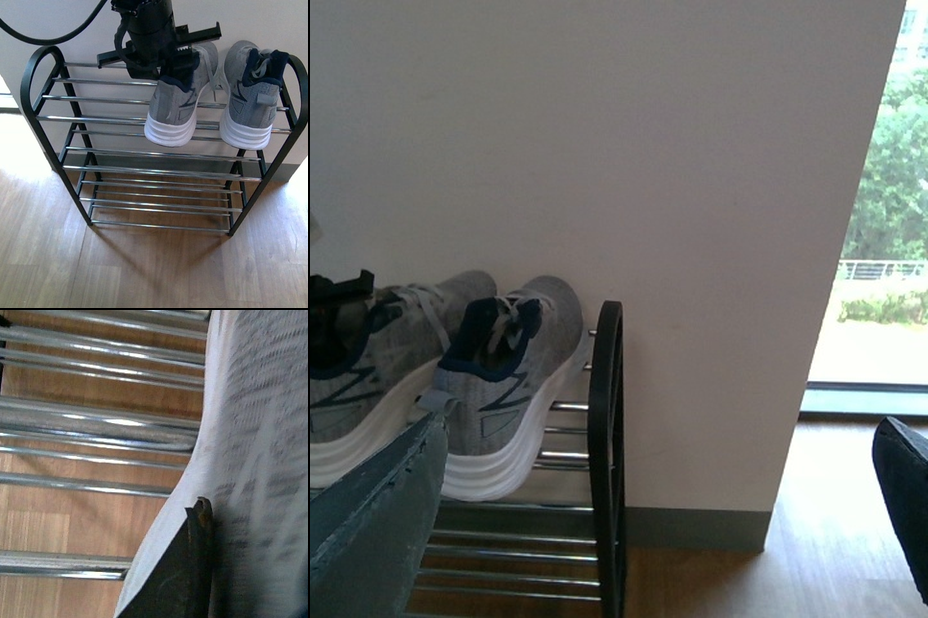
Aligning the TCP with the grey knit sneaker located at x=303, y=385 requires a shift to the right.
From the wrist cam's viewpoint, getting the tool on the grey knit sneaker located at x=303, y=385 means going up.
